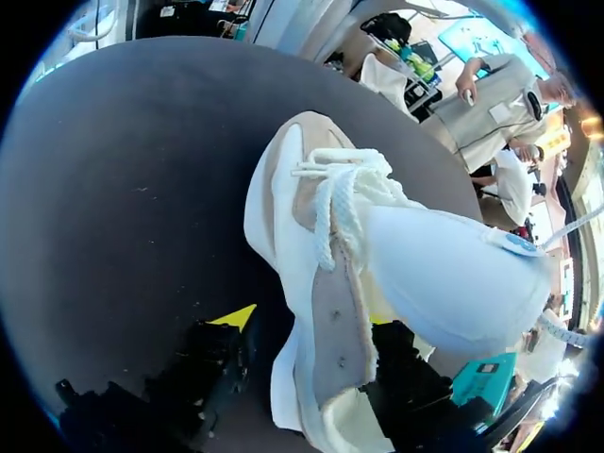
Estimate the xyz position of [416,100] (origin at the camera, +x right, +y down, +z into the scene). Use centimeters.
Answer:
(120.6, -135.1, 147.1)

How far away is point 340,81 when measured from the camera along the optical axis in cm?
30.6

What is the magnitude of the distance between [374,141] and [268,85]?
183 mm

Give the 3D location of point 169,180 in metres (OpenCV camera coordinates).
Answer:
(-0.112, -0.043, 0.142)

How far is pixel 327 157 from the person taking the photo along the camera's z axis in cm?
9.4

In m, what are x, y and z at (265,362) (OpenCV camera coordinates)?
(-0.028, 0.108, 0.136)

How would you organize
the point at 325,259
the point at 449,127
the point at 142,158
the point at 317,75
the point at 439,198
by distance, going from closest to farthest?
the point at 325,259, the point at 142,158, the point at 317,75, the point at 439,198, the point at 449,127

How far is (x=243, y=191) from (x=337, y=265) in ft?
0.432

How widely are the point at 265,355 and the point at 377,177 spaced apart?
151 mm

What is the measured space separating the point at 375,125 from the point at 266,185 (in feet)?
0.974

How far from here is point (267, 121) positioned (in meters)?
0.202

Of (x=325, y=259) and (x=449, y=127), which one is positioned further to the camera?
(x=449, y=127)

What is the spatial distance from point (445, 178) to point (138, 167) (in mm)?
592

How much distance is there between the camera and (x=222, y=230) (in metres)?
0.152

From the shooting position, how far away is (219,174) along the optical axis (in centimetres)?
16.3

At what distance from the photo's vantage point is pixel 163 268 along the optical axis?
0.125 meters

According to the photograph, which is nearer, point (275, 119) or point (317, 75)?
point (275, 119)

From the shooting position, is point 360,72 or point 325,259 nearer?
point 325,259

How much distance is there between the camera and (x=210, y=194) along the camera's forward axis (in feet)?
0.510

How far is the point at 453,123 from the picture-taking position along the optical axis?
0.573 m

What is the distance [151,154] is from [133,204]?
0.169ft

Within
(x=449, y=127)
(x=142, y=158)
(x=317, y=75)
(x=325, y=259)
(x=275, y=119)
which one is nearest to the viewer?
(x=325, y=259)

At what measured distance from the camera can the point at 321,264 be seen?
6.6 centimetres
